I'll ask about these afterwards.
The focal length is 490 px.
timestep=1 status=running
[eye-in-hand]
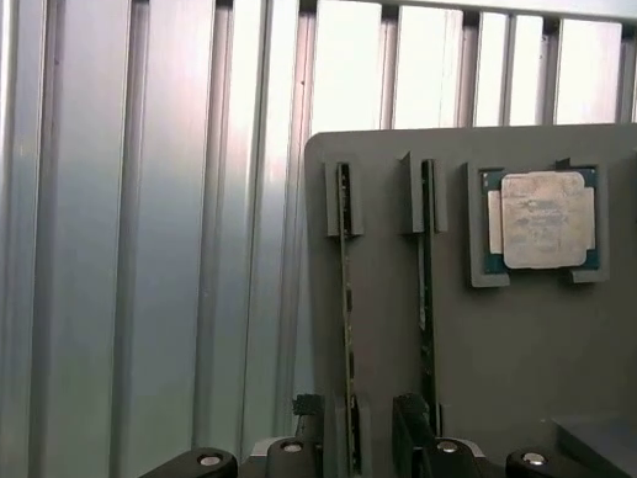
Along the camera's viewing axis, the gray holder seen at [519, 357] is 227mm out.
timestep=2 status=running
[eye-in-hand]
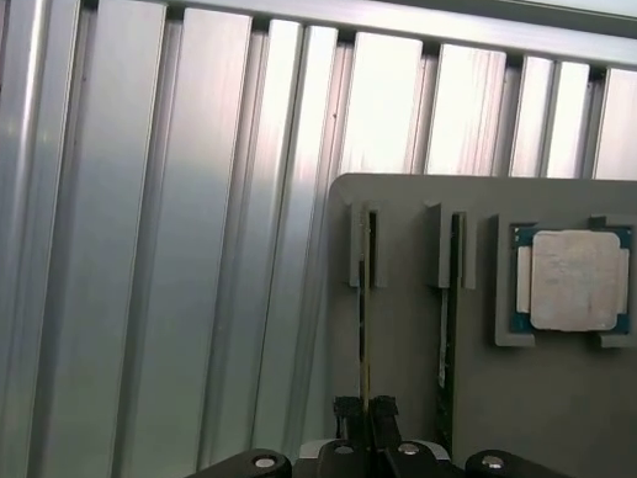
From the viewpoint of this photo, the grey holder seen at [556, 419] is 216mm away.
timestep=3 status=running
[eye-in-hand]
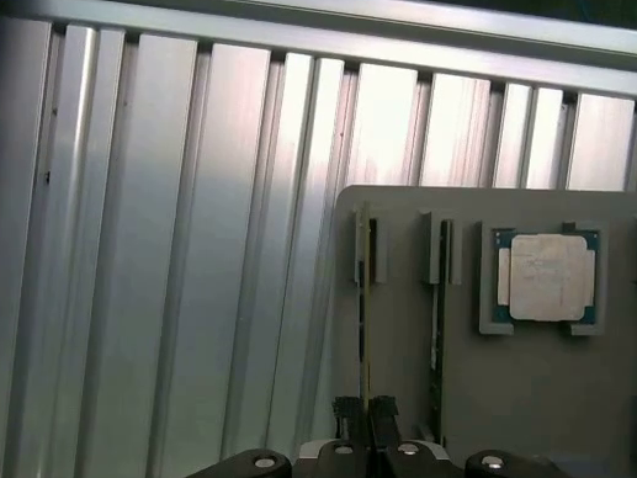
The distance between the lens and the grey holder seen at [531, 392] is 250mm.
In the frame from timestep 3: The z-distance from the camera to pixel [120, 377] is 264mm.
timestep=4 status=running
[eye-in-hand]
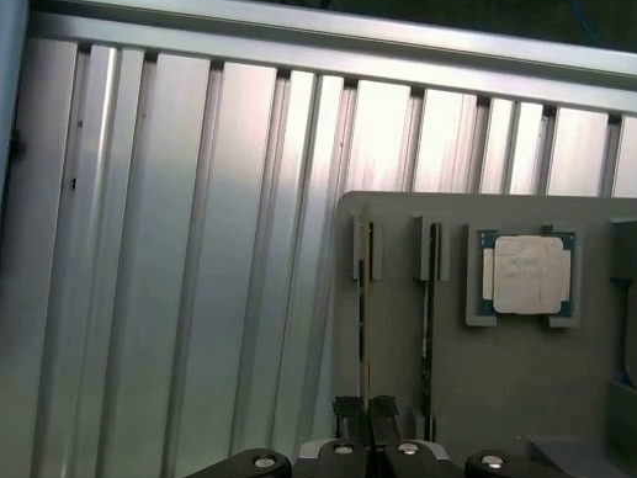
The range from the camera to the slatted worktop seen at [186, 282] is 291mm.
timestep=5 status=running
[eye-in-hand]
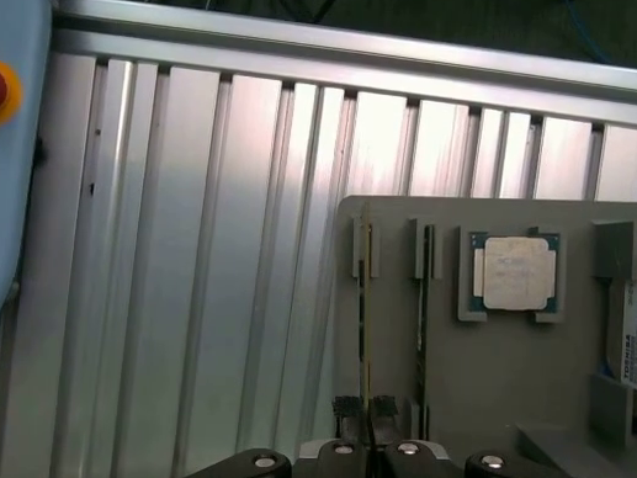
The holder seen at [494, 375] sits 296mm from the camera.
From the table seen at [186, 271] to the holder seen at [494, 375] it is 205mm.
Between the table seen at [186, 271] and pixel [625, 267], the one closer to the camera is pixel [625, 267].
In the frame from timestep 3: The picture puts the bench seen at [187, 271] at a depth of 264mm.
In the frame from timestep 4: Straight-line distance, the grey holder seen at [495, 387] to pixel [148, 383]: 206mm.
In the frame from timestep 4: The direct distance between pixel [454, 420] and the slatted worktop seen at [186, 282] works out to 178mm.
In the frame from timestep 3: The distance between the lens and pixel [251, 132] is 266mm.
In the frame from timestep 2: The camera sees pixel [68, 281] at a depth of 228mm.
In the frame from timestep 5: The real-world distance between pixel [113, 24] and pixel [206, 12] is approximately 59mm.
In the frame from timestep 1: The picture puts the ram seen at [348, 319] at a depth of 212mm.
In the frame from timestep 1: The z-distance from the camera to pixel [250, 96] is 237mm.
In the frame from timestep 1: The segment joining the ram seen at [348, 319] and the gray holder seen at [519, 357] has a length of 87mm.
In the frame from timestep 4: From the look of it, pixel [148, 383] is 289mm from the camera.
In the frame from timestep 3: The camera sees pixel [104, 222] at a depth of 267mm.
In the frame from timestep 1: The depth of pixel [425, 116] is 237mm.
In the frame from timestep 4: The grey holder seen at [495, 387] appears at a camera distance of 276mm.
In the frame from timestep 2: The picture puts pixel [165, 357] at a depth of 226mm.
